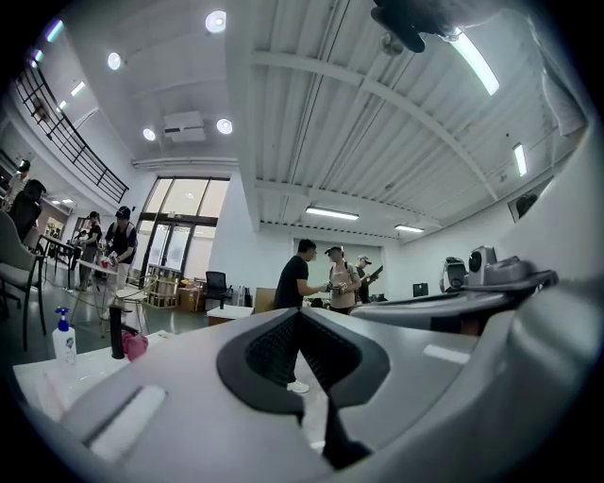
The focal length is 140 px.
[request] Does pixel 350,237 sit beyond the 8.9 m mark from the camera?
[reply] No.
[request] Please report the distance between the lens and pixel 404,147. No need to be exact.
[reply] ~157 cm.
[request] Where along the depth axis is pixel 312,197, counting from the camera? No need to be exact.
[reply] ~263 cm.
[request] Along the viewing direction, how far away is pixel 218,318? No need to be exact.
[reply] ~114 cm.
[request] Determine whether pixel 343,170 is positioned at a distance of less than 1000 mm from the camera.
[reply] No.
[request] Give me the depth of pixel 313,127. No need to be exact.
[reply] ~154 cm.
